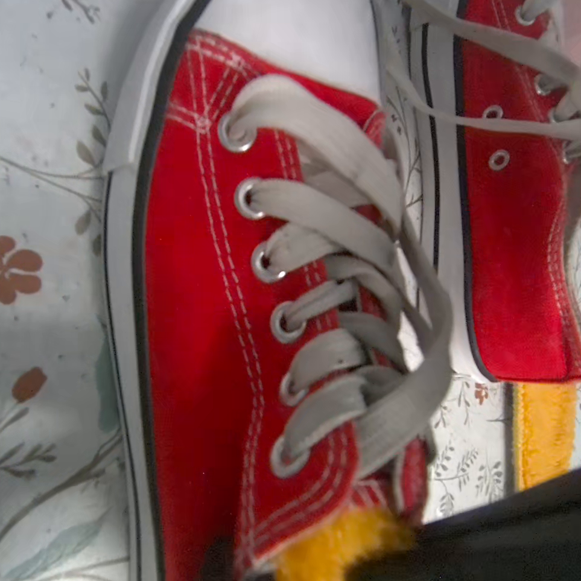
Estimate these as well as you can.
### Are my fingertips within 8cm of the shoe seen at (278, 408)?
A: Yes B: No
A

